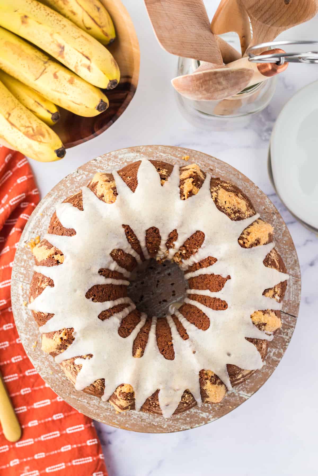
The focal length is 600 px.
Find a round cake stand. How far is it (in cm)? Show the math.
Location: (56, 371)
Edge pixels: (73, 405), (233, 169)
Size in the image = √((233 − 73)² + (405 − 169)²) = 285 px
True size ≈ 30.1 cm
Depth = focal length × true size / size in the image = 600 × 30.1 / 285 = 63.4 cm
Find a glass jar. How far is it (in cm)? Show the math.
Location: (224, 106)
Edge pixels: (177, 99), (270, 100)
Size in the image = √((270 − 177)² + (100 − 99)²) = 93 px
True size ≈ 9.9 cm
Depth = focal length × true size / size in the image = 600 × 9.9 / 93 = 63.9 cm
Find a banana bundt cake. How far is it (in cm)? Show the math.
Location: (193, 323)
Edge pixels: (29, 300), (284, 273)
Size in the image = √((284 − 29)² + (300 − 273)²) = 256 px
True size ≈ 24.0 cm
Depth = focal length × true size / size in the image = 600 × 24.0 / 256 = 56.2 cm
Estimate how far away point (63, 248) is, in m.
0.55
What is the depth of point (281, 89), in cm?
68.1
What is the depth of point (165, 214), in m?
0.56
